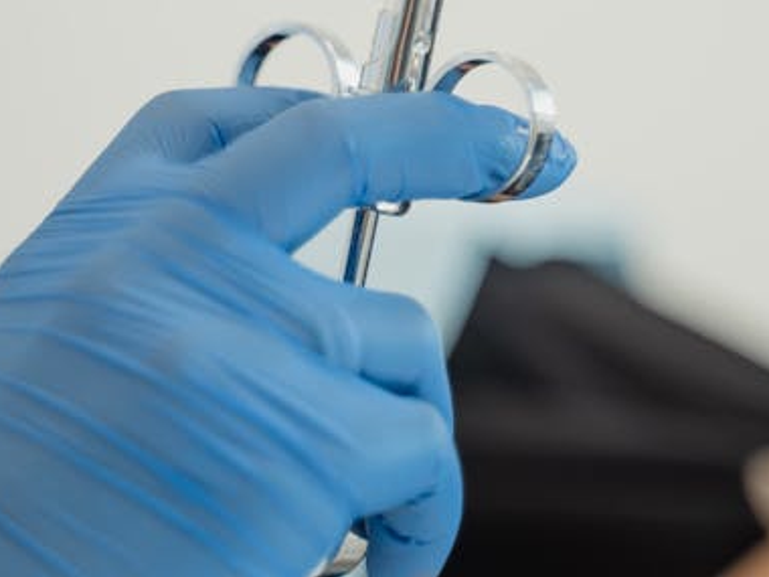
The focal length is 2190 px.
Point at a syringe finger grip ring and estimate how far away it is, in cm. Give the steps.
Pixel: (535, 114)
Opposite edges: (482, 53), (539, 173)
Span in pixels = sqrt((539 - 482)^2 + (173 - 53)^2) = 133 px
True span: about 2.2 cm
Distance = focal length * true span / span in pixels = 2190 * 2.2 / 133 = 36.2 cm
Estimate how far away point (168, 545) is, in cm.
33.9
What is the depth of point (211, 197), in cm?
35.9
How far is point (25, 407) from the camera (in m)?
0.35
